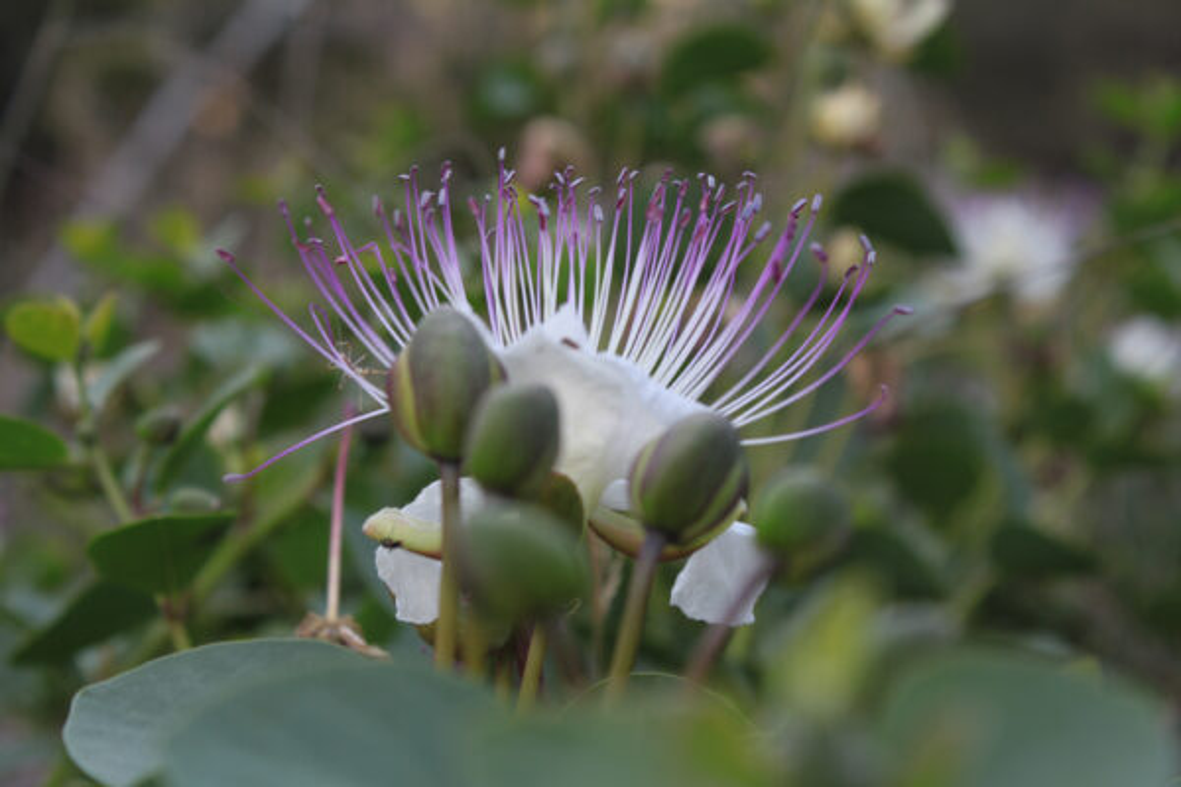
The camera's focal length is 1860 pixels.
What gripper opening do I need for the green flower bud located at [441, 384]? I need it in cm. 0.8cm
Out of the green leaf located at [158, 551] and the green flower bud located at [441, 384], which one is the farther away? the green leaf
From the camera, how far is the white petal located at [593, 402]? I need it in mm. 175mm
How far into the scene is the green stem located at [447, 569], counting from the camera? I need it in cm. 16.2cm
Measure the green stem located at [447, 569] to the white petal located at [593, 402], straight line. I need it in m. 0.023m
